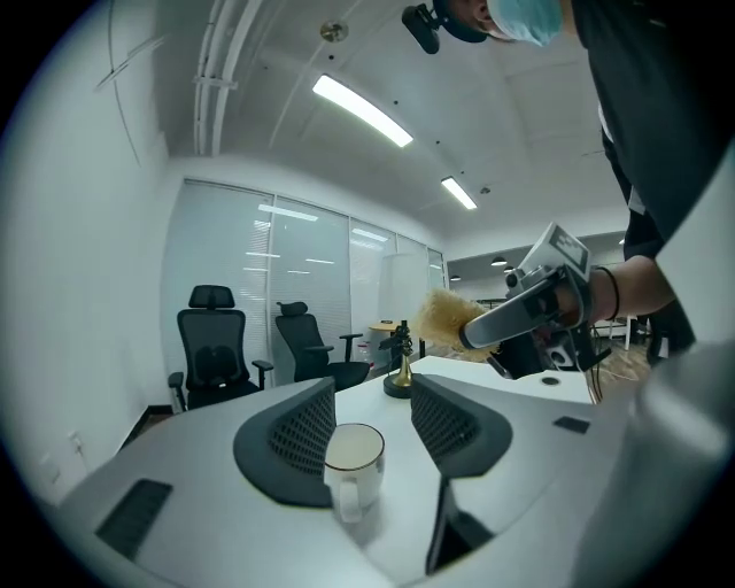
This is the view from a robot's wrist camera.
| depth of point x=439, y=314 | 0.15 metres |
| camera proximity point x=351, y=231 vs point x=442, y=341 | Point x=442, y=341 |
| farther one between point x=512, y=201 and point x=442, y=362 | Point x=512, y=201 |
